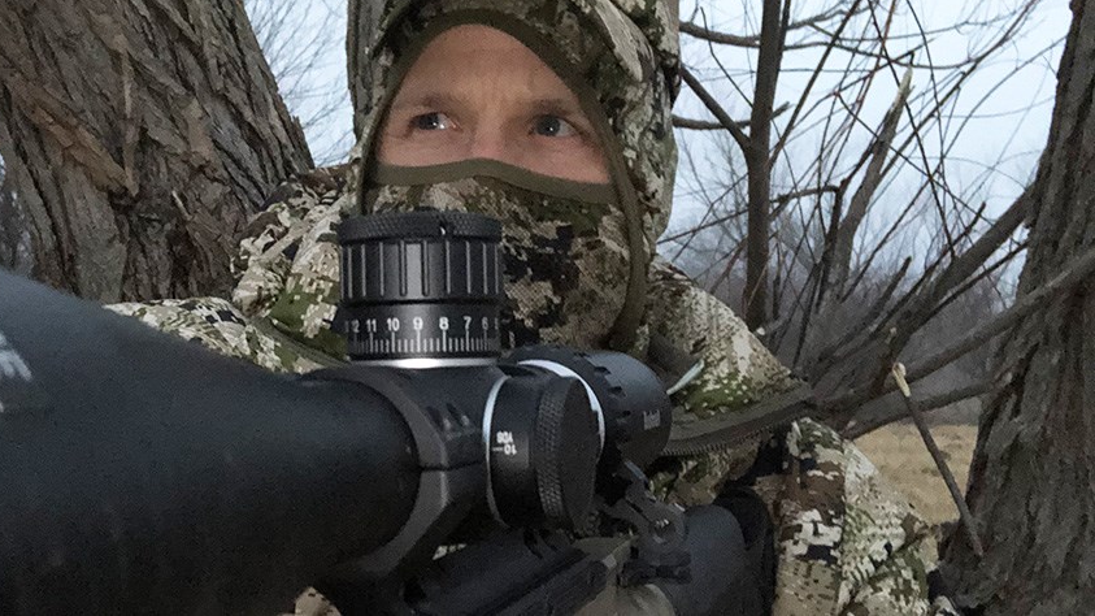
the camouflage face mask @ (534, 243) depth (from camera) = 39.3 in
